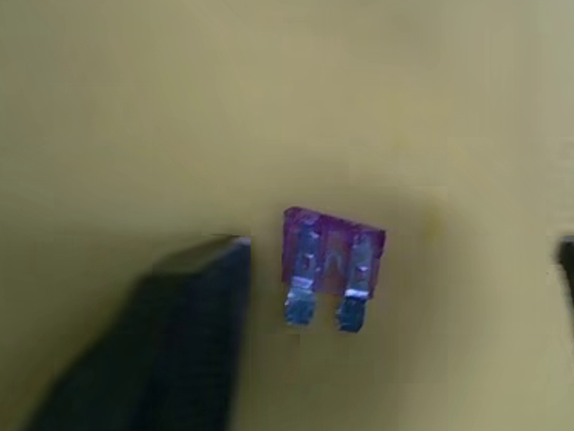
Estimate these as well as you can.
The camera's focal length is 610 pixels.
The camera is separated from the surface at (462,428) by 0.10 metres.
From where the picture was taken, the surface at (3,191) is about 0.09 metres away.
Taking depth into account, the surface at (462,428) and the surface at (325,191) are 0.05 metres apart.
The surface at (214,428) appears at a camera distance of 0.07 metres.
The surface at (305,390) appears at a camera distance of 0.09 metres.
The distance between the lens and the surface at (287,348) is 0.09 metres.
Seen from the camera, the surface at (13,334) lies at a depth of 0.08 metres.
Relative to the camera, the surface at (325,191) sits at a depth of 0.11 metres.
